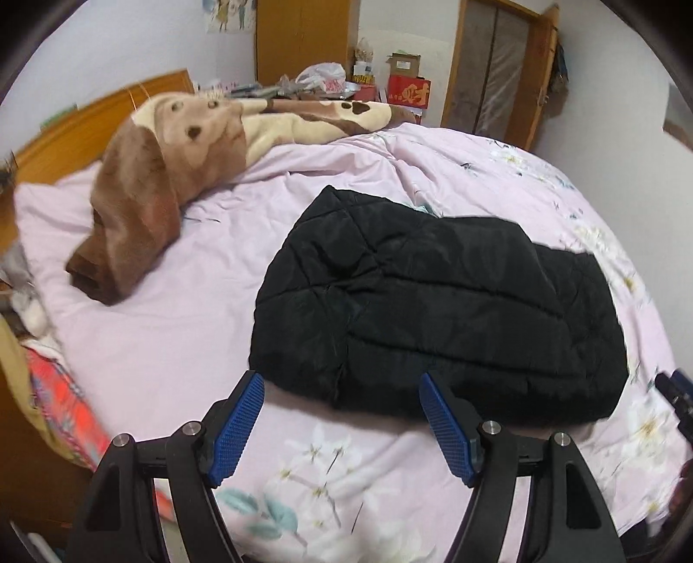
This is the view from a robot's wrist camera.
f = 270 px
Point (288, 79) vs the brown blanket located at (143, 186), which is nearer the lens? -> the brown blanket located at (143, 186)
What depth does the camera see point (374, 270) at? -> 26.8 centimetres
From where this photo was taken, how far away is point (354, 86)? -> 154.3 centimetres
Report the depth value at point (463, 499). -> 19.0 centimetres
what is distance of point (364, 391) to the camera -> 23.0 centimetres
